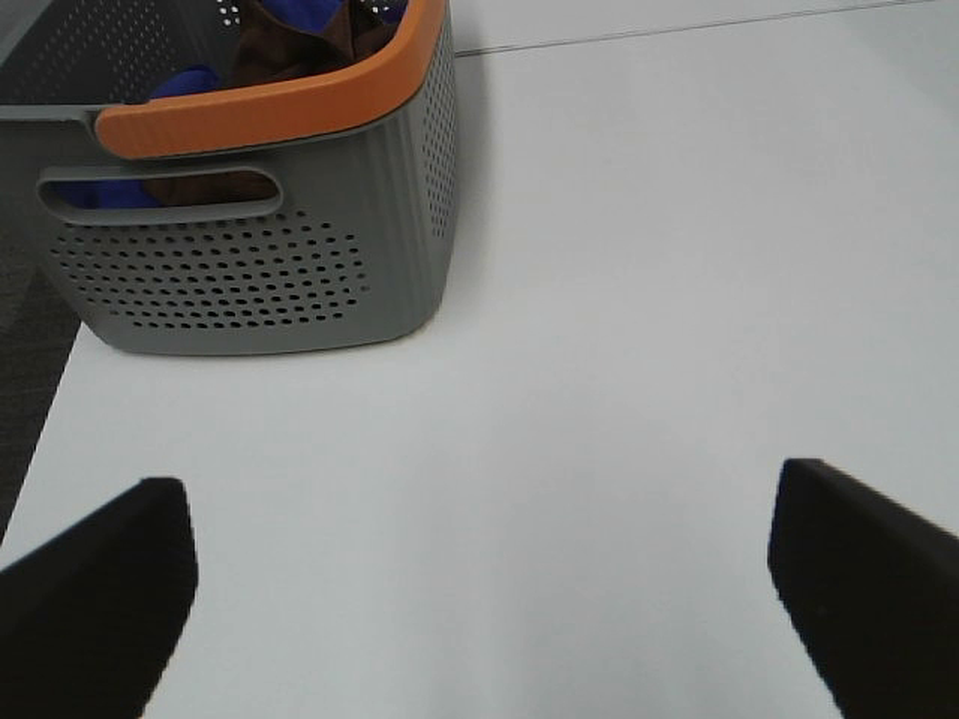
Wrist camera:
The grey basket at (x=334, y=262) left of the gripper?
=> yep
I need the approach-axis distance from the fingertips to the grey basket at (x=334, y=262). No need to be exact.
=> Projected onto the approach axis, the distance from the fingertips to the grey basket at (x=334, y=262) comes to 11 in.
